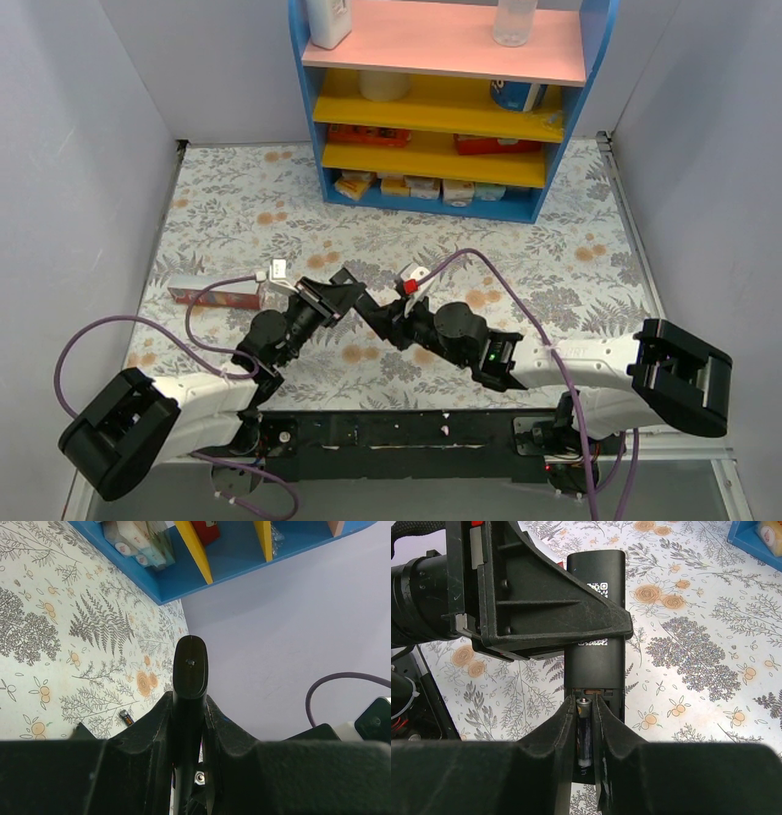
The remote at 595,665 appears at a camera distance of 15 cm.
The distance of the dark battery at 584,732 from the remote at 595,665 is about 4 cm.
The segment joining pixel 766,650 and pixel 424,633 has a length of 36 cm.
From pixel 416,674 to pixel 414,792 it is 41 cm.
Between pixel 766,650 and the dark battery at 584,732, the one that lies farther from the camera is pixel 766,650.
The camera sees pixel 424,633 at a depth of 17 cm.
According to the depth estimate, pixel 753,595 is 33 cm from the camera.
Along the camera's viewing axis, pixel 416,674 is 37 cm out.
